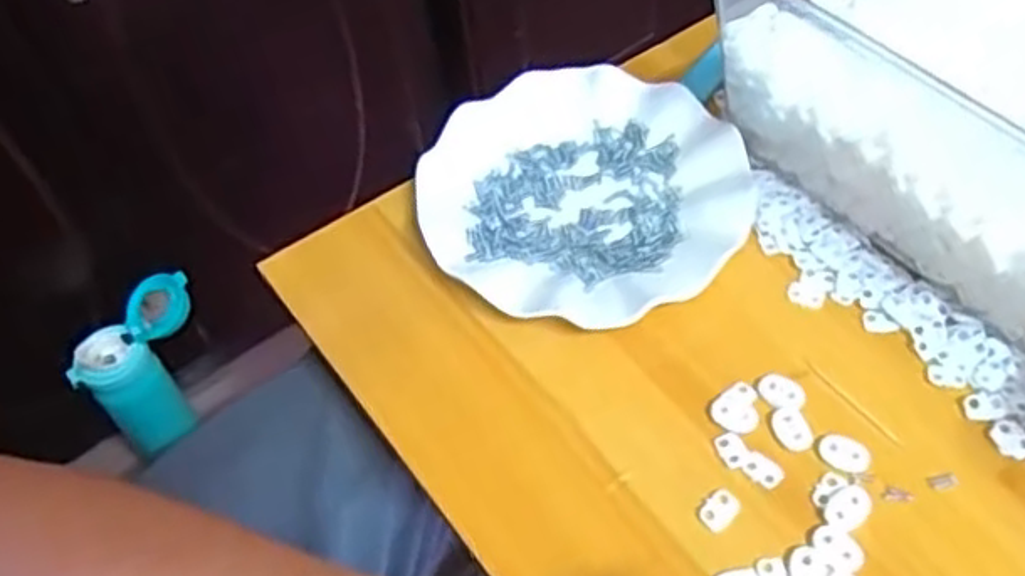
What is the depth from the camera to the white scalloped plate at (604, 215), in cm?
55.3
